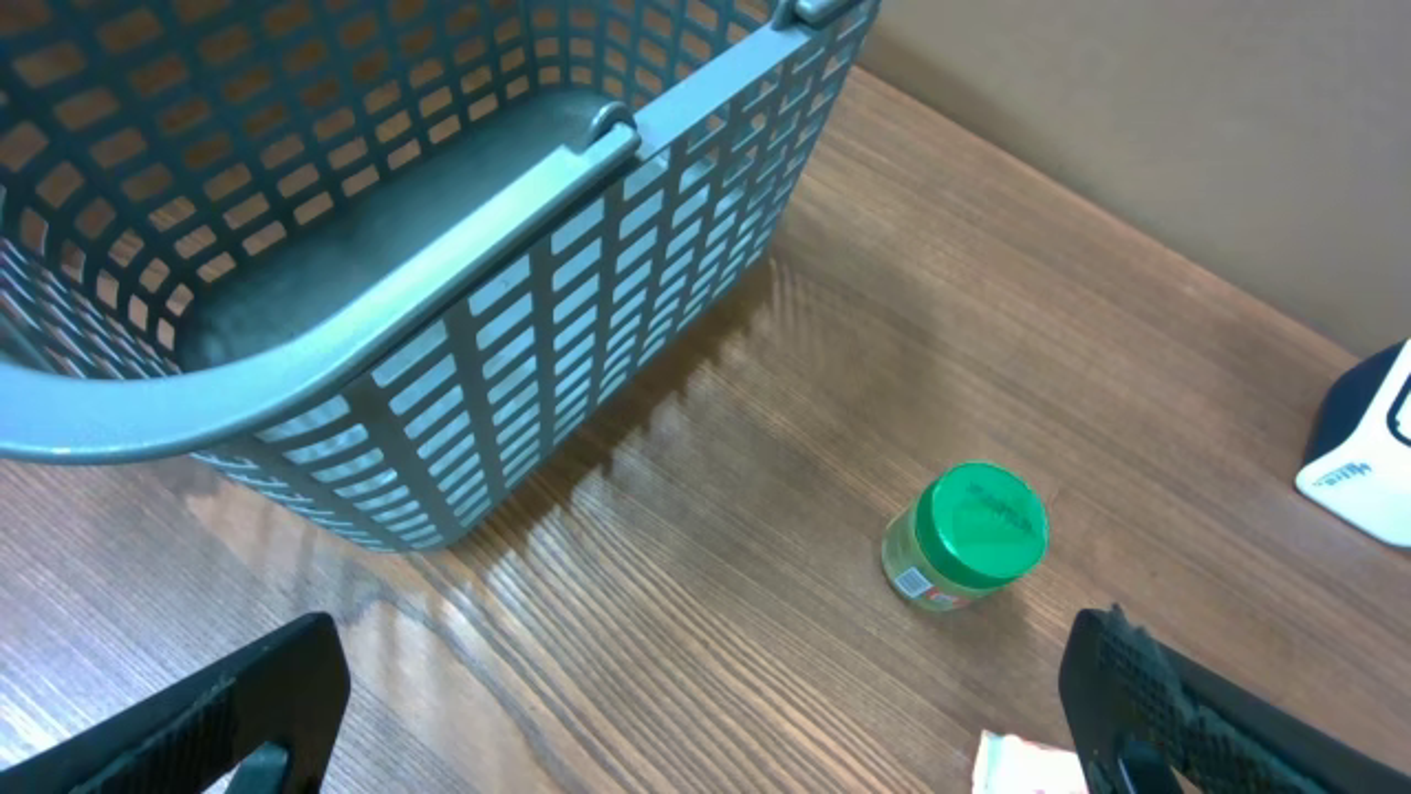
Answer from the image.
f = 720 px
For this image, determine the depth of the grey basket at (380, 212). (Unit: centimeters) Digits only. 50.5
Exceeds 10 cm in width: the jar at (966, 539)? nope
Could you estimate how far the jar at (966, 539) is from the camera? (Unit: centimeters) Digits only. 37.4
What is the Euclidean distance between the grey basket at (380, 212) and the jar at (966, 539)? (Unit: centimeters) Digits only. 44.1
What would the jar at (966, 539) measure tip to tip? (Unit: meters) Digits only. 0.095
